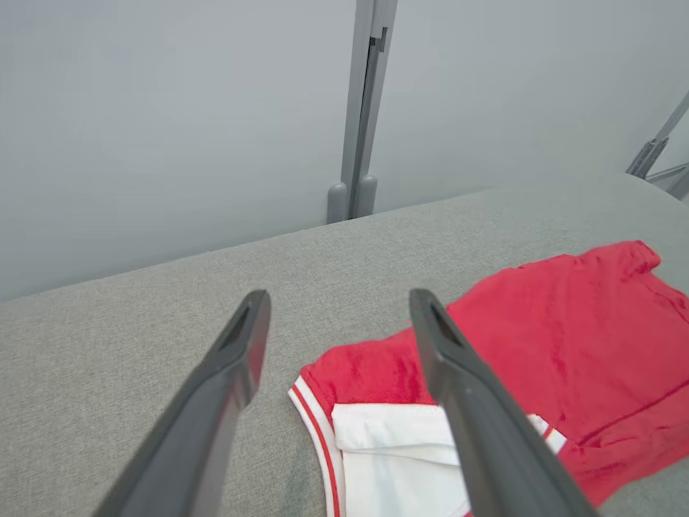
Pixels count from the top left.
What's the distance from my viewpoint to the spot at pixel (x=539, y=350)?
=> ~0.285 meters.
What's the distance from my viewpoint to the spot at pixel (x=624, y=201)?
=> ~0.520 meters.
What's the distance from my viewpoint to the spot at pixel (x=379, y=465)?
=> ~0.218 meters.
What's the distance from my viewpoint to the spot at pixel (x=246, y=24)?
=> ~0.465 meters.
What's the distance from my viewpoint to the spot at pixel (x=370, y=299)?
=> ~0.337 meters.
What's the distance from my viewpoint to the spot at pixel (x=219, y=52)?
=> ~0.475 meters.
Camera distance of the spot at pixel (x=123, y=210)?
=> ~0.559 meters.
